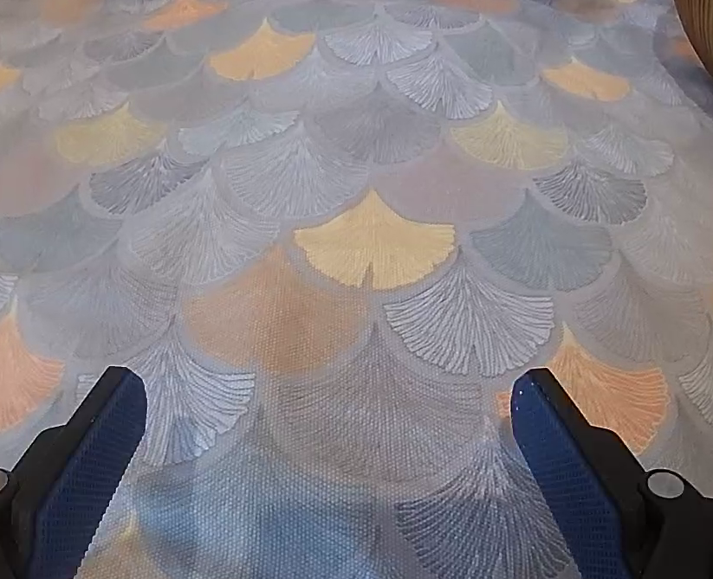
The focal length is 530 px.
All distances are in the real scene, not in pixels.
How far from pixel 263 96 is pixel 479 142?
0.104 m

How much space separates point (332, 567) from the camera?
4.76 inches

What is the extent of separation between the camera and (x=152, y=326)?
0.162 m

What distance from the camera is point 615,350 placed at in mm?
162

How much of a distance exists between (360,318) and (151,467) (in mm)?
79

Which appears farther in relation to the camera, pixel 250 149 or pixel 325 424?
pixel 250 149

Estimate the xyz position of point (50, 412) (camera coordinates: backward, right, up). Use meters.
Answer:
(-0.140, -0.091, -0.040)

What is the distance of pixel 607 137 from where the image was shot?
0.782ft

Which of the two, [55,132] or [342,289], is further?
[55,132]

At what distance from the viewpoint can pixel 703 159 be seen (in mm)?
231

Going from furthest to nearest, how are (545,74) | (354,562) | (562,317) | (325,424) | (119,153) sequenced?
(545,74)
(119,153)
(562,317)
(325,424)
(354,562)

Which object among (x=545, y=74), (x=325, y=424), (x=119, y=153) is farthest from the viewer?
(x=545, y=74)

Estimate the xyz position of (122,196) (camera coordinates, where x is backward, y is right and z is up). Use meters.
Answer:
(-0.199, -0.095, 0.037)

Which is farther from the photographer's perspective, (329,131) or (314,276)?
(329,131)

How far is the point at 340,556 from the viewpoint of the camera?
12.2 cm

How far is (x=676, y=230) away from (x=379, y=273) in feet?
0.433

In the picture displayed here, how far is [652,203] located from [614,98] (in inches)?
3.52

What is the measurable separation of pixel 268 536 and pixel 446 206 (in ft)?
0.442

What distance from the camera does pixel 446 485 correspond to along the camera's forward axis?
135 millimetres

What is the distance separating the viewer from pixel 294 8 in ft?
0.927

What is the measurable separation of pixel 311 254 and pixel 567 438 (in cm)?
11.5

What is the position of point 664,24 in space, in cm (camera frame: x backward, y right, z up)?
(-32.3, 24.3, 19.5)

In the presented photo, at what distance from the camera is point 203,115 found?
0.769 ft
